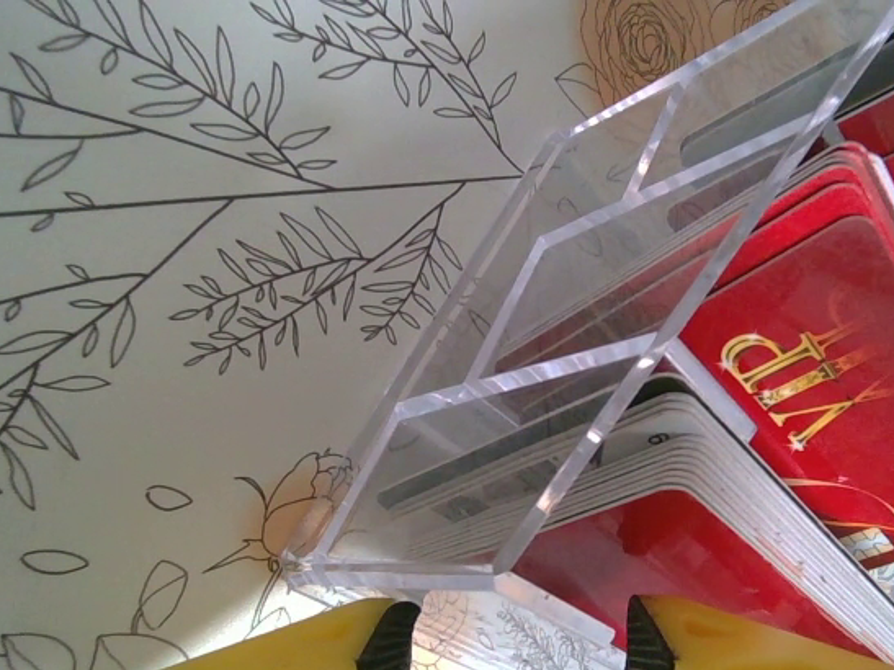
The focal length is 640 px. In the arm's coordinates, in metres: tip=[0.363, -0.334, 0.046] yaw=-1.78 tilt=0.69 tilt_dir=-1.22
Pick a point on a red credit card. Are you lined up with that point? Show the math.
Red credit card: at (657, 543)
Spot straight below the gripper: (514, 626)
Offset right in the picture ≈ 0.012 m
Offset up in the picture ≈ 0.015 m
Picture right, in the arm's axes = (cos(yaw), sin(yaw)) = (cos(-1.78), sin(-1.78)) = (-0.208, -0.978)
Picture up, in the arm's axes = (-sin(yaw), cos(yaw)) = (0.978, -0.208)
Move = offset right × picture right + offset up × picture up = 0.012 × (-0.208, -0.978) + 0.015 × (0.978, -0.208) = (0.012, -0.015) m
Target = tip + move = (0.363, -0.334) + (0.012, -0.015) = (0.375, -0.349) m
Distance to move = √(0.012² + (-0.015)²) = 0.019 m
Lined up (within 0.02 m)? 0.019 < 0.02, so yes
